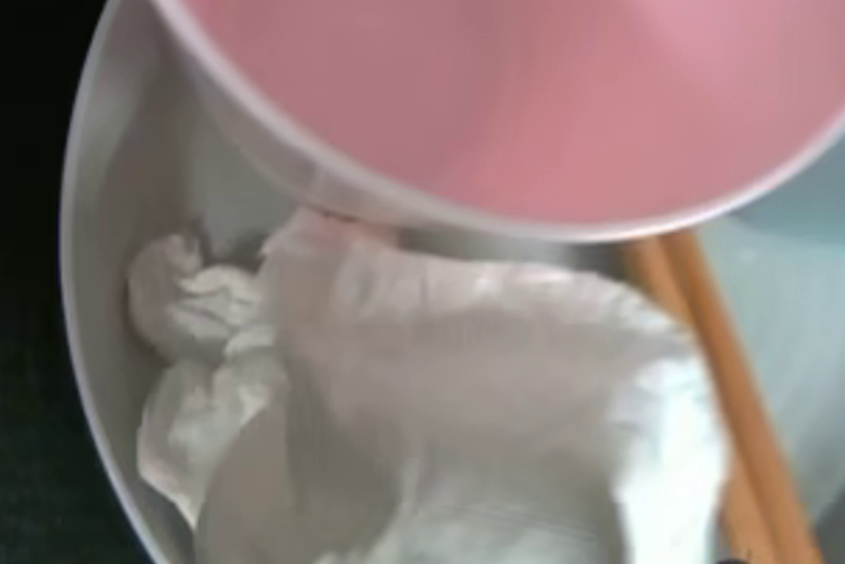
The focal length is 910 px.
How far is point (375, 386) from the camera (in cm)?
11.7
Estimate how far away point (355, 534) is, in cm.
11.0
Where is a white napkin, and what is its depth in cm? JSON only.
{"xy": [433, 448], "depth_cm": 11.1}
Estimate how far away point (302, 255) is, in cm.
12.9
